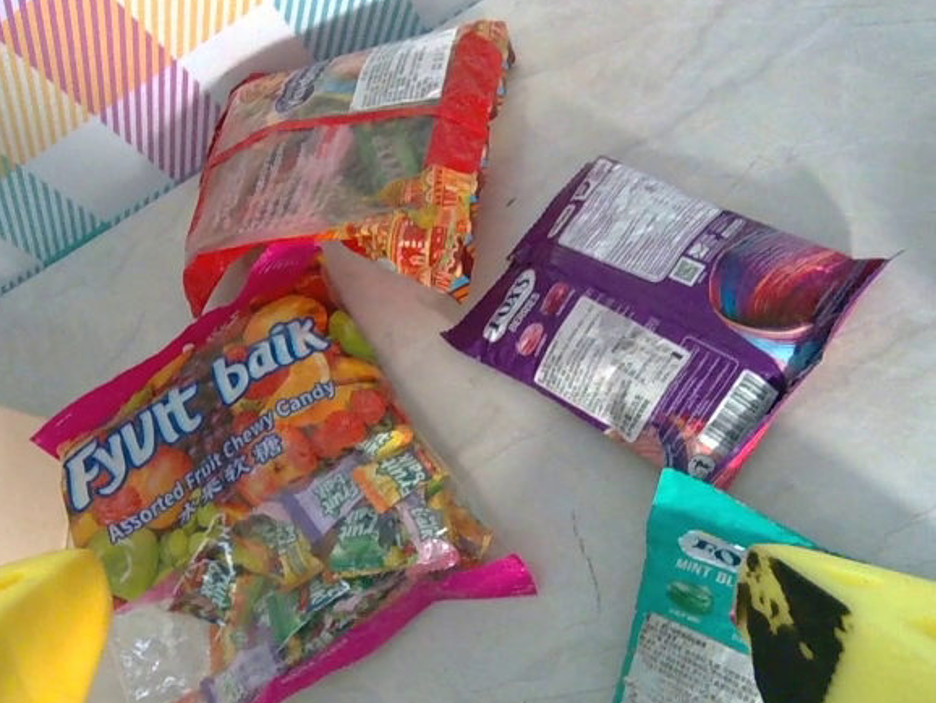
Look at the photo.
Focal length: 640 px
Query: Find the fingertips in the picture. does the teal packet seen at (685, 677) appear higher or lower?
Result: Lower
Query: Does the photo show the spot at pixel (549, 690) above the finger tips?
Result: No
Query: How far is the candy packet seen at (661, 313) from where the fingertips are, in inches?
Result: Approx. 9.2 inches
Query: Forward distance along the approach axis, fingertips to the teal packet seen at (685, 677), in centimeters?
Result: Approx. 8.5 centimeters
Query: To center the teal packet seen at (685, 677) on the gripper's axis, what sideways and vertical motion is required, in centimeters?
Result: 9.9 centimeters right and 14.0 centimeters down
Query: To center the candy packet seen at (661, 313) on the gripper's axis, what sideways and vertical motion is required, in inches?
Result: 4.4 inches right and 1.8 inches down
